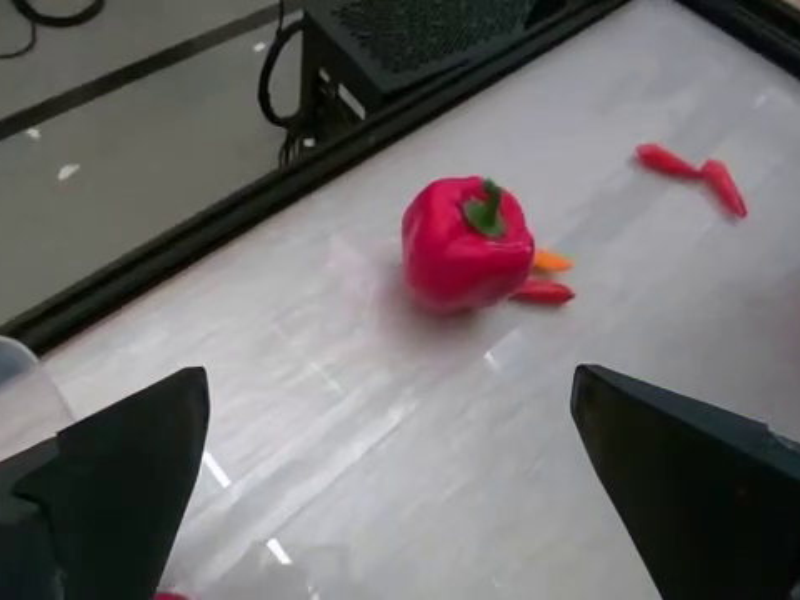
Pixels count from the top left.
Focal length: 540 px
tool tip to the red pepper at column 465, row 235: 20.0 centimeters.
